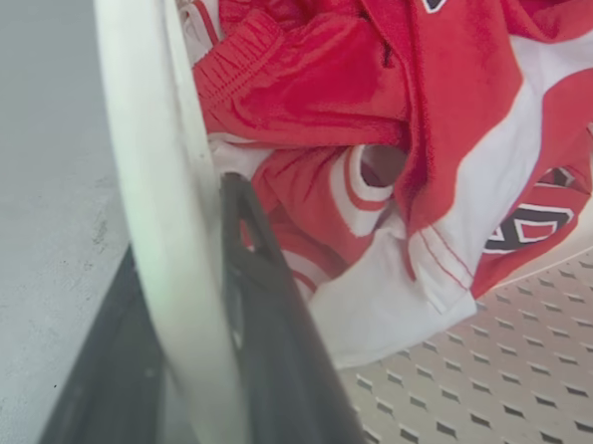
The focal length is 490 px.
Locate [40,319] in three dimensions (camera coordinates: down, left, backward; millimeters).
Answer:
(83, 214, -395)

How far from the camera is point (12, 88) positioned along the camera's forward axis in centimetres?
37.9

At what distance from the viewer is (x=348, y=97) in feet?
0.579

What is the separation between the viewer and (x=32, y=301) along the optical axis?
1.289ft

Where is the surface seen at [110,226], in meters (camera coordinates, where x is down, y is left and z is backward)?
(0.005, 0.158, -0.404)

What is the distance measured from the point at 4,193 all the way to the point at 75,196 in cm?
6.0

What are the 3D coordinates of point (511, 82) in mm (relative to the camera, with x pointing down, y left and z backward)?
(-46, -70, -167)

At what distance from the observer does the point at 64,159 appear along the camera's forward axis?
392mm

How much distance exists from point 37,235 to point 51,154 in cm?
7.0

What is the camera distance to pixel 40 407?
399 millimetres

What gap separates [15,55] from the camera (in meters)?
0.377

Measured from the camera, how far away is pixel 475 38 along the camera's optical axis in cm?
16.4

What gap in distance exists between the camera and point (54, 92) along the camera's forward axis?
1.271 ft

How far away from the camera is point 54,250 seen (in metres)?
0.395
